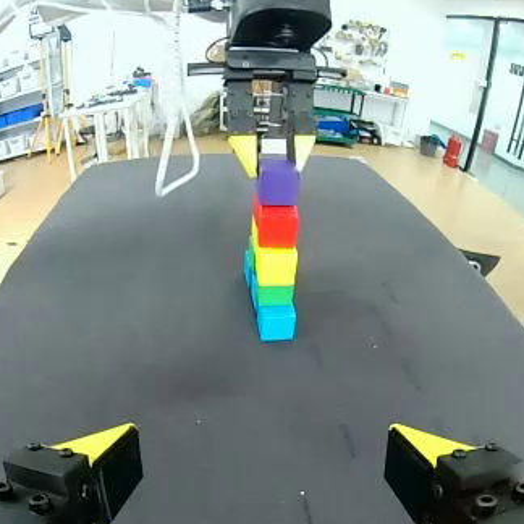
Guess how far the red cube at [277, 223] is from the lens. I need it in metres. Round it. Estimated at 0.26 m.
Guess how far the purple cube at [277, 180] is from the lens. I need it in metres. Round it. Estimated at 0.25 m.
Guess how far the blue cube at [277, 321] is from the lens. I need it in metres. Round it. Estimated at 0.30 m.
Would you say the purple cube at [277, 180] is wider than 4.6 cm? No.
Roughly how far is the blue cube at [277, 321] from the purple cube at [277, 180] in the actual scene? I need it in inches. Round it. About 5 in.
